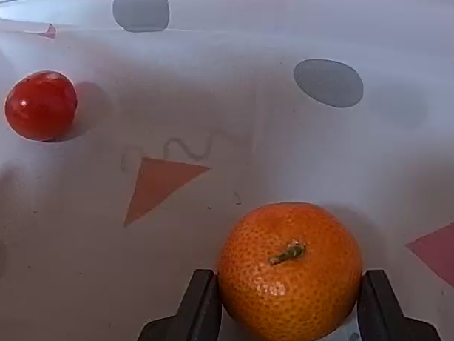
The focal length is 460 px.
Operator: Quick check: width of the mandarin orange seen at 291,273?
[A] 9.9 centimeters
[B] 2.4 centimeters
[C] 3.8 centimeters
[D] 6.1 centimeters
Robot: [C]
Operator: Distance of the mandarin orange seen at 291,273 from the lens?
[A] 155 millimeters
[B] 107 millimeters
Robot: [B]
